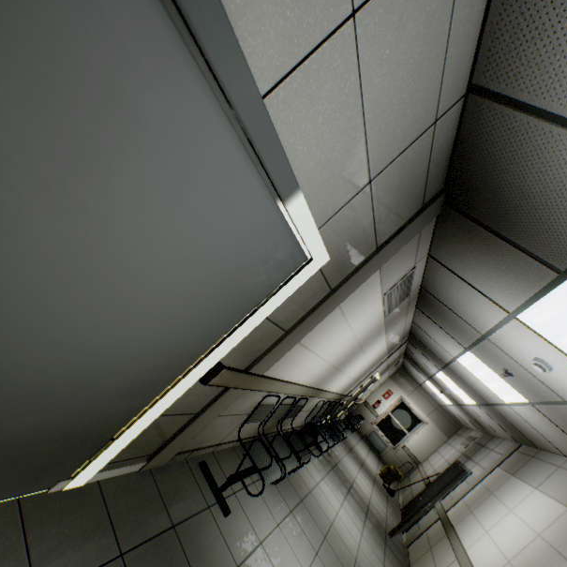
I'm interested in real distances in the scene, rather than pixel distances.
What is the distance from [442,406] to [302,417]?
27.8 feet

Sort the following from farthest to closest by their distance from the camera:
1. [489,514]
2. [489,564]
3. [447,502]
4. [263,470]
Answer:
[447,502], [489,514], [489,564], [263,470]

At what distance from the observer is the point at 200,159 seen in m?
0.96

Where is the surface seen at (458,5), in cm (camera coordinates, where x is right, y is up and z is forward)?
(70, 111, 123)

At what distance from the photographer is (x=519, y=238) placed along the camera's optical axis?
212 centimetres

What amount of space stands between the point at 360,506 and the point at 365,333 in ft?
13.9

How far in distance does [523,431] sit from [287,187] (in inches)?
266

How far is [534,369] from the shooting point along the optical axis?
132 inches

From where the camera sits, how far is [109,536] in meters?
1.82

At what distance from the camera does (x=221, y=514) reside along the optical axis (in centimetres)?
273

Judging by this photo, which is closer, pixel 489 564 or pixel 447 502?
pixel 489 564

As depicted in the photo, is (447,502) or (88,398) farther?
(447,502)

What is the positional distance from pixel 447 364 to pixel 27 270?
279 inches

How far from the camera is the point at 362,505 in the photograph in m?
6.13

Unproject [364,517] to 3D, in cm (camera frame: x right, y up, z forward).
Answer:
(155, -451, 569)

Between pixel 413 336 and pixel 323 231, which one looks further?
pixel 413 336

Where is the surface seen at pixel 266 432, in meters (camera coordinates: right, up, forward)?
(-0.27, -2.33, 4.63)

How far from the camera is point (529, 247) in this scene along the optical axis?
6.92ft

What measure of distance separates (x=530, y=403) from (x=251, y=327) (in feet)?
14.9

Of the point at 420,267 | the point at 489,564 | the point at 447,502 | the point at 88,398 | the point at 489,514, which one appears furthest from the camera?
the point at 447,502

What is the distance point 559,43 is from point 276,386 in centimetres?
296

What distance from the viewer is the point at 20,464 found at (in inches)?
55.3

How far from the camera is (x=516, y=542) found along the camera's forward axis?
3.87m
